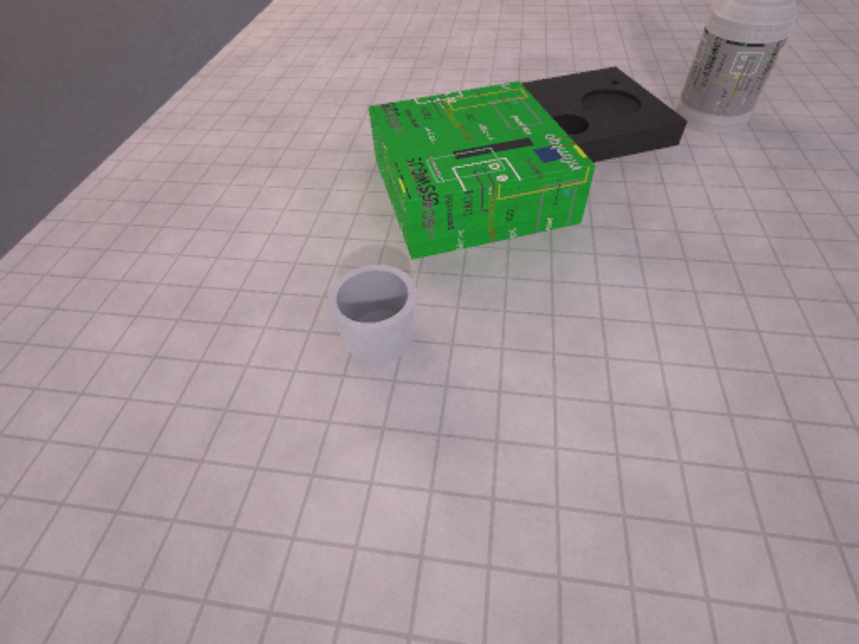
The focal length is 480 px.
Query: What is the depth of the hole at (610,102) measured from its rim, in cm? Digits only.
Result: 0.4
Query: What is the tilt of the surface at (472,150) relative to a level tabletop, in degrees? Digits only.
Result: 0
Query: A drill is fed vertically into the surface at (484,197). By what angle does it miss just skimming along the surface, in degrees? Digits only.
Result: 1
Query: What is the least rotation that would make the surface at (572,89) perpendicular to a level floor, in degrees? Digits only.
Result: 89
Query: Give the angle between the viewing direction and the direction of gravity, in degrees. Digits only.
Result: 40
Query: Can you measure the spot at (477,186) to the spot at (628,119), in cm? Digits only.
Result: 17.3
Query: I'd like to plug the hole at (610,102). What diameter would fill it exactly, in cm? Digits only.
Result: 4.7
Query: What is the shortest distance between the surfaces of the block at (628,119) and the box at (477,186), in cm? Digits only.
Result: 0.5
